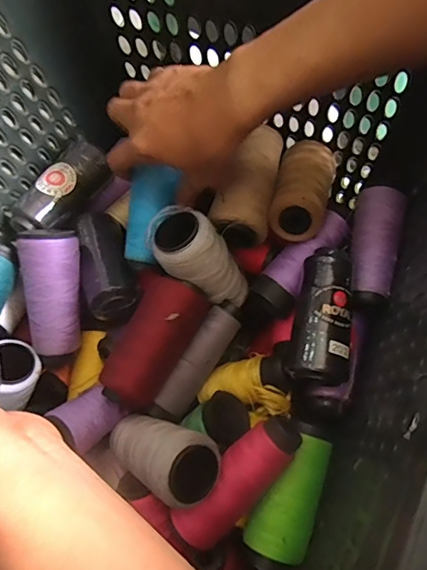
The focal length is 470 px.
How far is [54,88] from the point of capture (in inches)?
17.87

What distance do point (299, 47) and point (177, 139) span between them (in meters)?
0.108

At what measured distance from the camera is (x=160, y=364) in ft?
1.282

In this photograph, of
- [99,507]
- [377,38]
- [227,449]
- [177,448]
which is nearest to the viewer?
[99,507]

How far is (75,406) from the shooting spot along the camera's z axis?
1.292 feet

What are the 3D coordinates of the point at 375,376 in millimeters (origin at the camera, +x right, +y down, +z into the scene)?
(126, 71, 359)

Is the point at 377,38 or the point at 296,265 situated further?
the point at 296,265

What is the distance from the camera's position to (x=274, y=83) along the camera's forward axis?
0.296 m

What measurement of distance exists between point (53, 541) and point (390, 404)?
21.5cm

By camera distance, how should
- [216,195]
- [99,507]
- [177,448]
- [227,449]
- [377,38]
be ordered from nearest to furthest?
[99,507], [377,38], [177,448], [227,449], [216,195]

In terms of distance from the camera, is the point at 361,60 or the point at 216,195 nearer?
the point at 361,60

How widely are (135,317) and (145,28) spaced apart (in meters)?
0.252

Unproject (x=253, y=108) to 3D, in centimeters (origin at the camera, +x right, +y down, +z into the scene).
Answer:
(2.7, -11.5, 30.9)

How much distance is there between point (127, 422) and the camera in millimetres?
411

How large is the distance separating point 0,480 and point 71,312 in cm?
26.9

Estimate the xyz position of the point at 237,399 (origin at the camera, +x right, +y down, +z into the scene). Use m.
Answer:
(0.021, 0.101, 0.413)

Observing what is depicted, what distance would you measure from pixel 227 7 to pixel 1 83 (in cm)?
19.6

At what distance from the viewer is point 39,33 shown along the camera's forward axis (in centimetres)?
41.2

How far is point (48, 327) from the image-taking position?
41.8cm

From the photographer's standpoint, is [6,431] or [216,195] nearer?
[6,431]

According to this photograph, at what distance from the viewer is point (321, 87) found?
293 mm

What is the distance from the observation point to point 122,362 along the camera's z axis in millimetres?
380

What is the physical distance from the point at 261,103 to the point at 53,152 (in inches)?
10.12
